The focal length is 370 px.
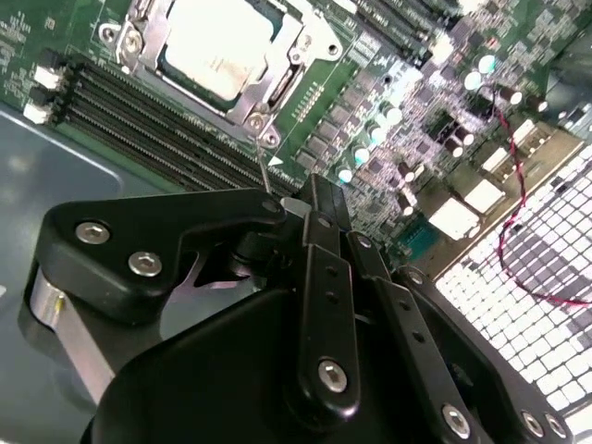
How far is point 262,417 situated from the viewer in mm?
60

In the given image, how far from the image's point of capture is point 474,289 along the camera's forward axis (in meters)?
0.282

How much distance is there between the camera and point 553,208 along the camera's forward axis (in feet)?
0.791

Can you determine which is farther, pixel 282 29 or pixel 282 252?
pixel 282 29

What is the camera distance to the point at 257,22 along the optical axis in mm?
169

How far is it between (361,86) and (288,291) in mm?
131

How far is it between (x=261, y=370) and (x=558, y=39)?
21.2cm

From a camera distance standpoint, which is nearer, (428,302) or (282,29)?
(428,302)

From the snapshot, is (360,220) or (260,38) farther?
(360,220)

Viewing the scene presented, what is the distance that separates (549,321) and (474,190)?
0.177m

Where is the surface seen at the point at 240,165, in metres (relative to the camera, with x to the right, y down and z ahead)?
(-0.031, -0.031, 0.212)

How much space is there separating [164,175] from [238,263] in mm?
126

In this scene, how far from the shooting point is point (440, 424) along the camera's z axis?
6.3cm

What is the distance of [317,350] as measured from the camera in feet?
0.222

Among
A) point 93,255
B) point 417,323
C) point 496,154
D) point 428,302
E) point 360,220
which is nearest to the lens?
point 93,255

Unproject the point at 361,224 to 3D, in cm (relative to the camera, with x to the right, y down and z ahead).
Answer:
(4.2, 0.3, 23.3)

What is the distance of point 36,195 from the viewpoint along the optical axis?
20.7cm

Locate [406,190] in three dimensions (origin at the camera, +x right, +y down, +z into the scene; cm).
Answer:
(6.7, -1.7, 22.0)

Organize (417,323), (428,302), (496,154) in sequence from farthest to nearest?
(496,154) > (428,302) > (417,323)

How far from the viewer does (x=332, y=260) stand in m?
0.098

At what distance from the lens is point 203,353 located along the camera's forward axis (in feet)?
0.216

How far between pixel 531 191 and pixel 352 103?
0.100 m
